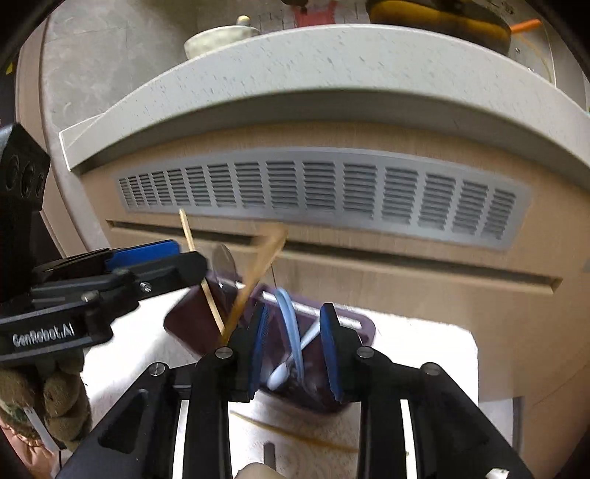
From where the picture was taken, pixel (x=116, y=128) is about 0.199 metres away.
The estimated distance from pixel (x=116, y=128) to pixel (x=428, y=234) is 0.392 metres.
Looking through the camera, pixel (x=350, y=339) is about 0.092 metres away.
Pixel (x=428, y=234) sits 0.193 metres from the camera.
The range from the camera to pixel (x=459, y=134) is 0.129 metres.
In camera coordinates, pixel (x=216, y=316) has a depth of 0.225 metres.
In this photo, of pixel (x=198, y=198) and pixel (x=316, y=179), the more distant one is pixel (x=198, y=198).
The estimated distance from pixel (x=216, y=316) to pixel (x=316, y=179) is 0.171 metres.
